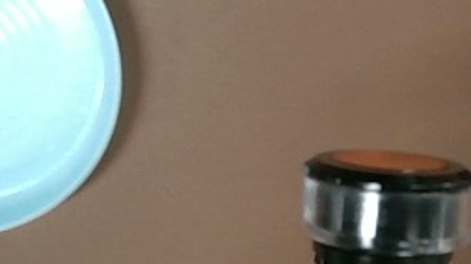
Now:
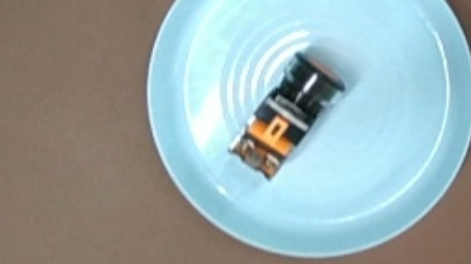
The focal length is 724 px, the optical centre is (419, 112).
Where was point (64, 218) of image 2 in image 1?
out of view
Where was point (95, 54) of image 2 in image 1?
out of view
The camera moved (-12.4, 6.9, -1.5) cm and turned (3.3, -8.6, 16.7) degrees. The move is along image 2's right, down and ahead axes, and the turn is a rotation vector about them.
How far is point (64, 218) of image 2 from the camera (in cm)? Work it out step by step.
Match in image 1: out of view, so can't triangulate
Estimated depth ≈ 43.3 cm
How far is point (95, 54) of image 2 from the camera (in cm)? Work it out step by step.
Match in image 1: out of view, so can't triangulate
Estimated depth ≈ 41.9 cm
